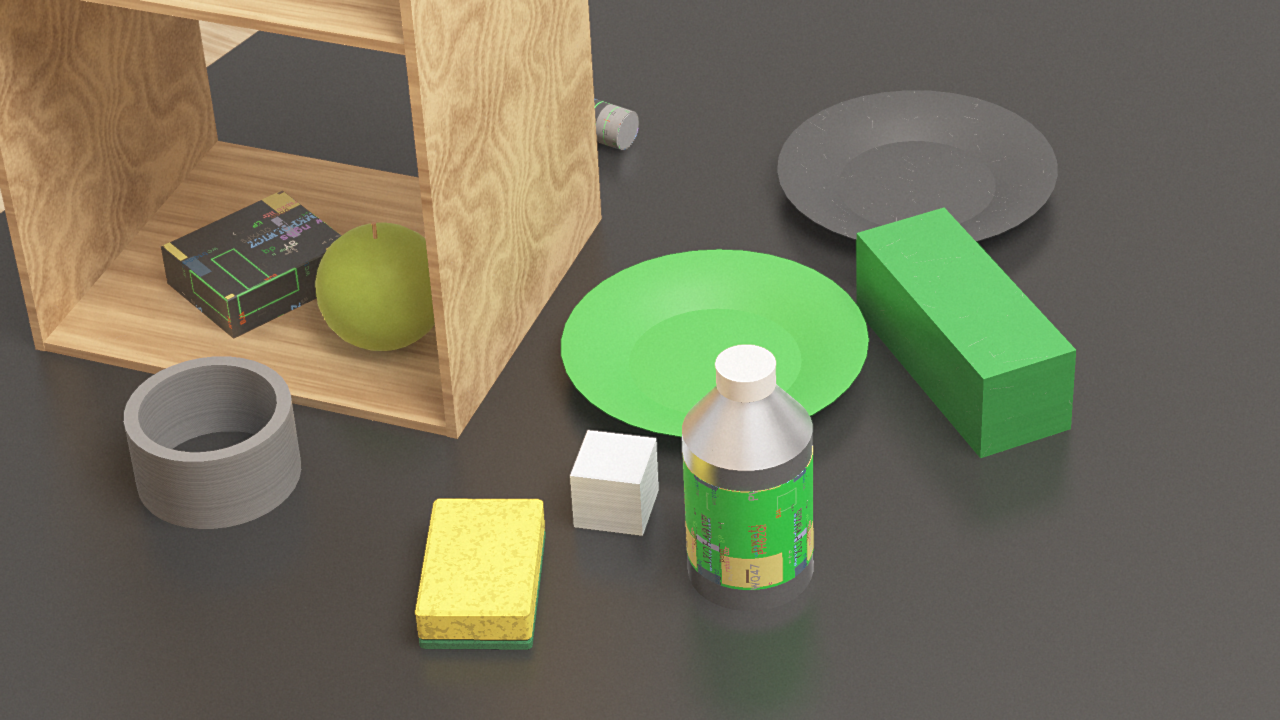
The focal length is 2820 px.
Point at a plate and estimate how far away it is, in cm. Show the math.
Position in the image: (917, 163)
Endpoints: (778, 162), (1056, 167)
Apparent size = √((1056 − 778)² + (167 − 162)²) = 278 px
Real size ≈ 17.2 cm
Depth = focal length × real size ÷ apparent size = 2820 × 17.2 ÷ 278 = 174.5 cm
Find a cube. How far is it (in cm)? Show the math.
Position in the image: (614, 483)
Endpoints: (608, 531), (620, 434)
Apparent size = √((620 − 608)² + (531 − 434)²) = 98 px
Real size ≈ 5.3 cm
Depth = focal length × real size ÷ apparent size = 2820 × 5.3 ÷ 98 = 152.5 cm
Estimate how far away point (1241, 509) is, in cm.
151.6
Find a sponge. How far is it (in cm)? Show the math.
Position in the image: (481, 574)
Endpoints: (422, 574), (540, 574)
Apparent size = 540 − 422 = 118 px
Real size ≈ 6.1 cm
Depth = focal length × real size ÷ apparent size = 2820 × 6.1 ÷ 118 = 145.8 cm
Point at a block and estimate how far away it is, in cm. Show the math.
Position in the image: (965, 332)
Endpoints: (911, 375), (1016, 286)
Apparent size = √((1016 − 911)² + (375 − 286)²) = 138 px
Real size ≈ 7.9 cm
Depth = focal length × real size ÷ apparent size = 2820 × 7.9 ÷ 138 = 161.4 cm
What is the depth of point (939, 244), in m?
1.623
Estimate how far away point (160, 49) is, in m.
1.736
